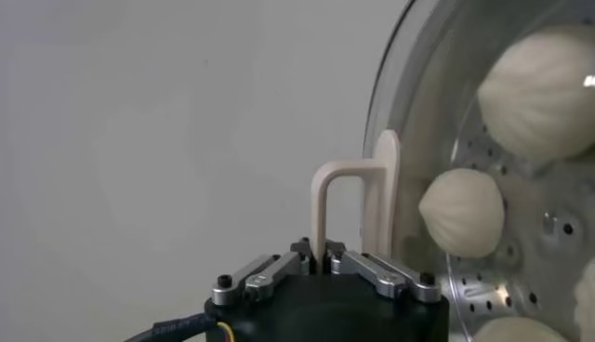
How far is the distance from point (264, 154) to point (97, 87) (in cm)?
28.9

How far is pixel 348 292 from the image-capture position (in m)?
0.16

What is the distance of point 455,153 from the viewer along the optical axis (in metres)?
0.30

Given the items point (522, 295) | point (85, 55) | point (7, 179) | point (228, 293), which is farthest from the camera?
point (7, 179)

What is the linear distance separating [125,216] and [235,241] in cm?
19.7

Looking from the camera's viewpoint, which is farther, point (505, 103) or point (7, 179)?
point (7, 179)

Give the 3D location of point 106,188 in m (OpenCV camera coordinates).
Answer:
(-0.333, 0.024, 0.520)

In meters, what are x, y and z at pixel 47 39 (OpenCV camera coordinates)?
(-0.394, -0.209, 0.471)

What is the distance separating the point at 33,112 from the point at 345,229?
556 millimetres

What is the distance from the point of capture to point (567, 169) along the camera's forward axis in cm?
18.8

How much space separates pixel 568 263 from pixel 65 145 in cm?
64.9

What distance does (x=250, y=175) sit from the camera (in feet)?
1.71

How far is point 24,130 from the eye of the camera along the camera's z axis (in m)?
0.50

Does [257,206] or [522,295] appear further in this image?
[257,206]

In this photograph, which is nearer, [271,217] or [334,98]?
[334,98]

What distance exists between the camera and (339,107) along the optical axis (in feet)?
1.64

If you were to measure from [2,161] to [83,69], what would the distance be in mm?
214

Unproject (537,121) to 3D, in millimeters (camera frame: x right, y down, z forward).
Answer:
(133, -30, 169)

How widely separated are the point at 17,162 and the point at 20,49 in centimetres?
18.2

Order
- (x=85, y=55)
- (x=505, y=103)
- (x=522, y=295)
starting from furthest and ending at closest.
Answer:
1. (x=85, y=55)
2. (x=522, y=295)
3. (x=505, y=103)

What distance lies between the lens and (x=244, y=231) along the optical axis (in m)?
0.54

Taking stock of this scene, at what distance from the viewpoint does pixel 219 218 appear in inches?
21.06

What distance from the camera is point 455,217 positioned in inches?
9.48
